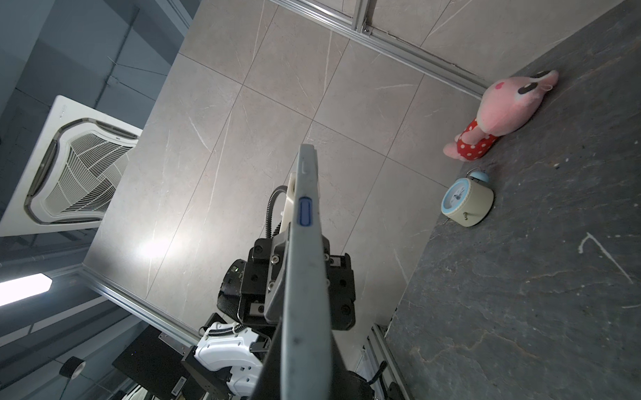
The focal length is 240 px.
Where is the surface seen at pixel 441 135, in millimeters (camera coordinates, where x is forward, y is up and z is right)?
(736, 182, 362)

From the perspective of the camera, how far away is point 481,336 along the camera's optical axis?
37.1 cm

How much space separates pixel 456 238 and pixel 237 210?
1.944ft

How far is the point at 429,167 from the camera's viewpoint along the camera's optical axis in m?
0.734

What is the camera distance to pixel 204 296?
0.718 metres

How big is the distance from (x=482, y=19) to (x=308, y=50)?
1.465 feet

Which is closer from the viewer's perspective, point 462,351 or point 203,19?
point 462,351

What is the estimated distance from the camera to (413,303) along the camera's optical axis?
576 millimetres

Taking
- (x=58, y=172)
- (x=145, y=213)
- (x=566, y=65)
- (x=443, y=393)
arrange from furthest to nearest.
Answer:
(x=58, y=172)
(x=145, y=213)
(x=566, y=65)
(x=443, y=393)

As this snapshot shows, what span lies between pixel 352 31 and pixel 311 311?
83.2cm

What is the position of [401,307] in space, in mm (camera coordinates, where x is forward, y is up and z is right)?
(622, -260, 204)

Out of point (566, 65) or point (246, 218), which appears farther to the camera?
point (246, 218)

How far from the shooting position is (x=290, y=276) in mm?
79

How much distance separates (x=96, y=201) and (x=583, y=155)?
106.37 inches

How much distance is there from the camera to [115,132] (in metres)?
1.776

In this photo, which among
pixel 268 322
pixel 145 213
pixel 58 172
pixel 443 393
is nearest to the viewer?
pixel 268 322

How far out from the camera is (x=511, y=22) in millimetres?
538

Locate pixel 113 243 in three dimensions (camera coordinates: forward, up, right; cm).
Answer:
(71.9, -13.2, -67.6)

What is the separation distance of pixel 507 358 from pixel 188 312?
779 mm

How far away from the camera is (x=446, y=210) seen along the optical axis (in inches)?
20.07

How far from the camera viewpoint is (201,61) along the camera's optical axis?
73.4 cm

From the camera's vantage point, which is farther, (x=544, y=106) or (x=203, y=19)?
(x=203, y=19)

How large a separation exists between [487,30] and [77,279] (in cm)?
129.8
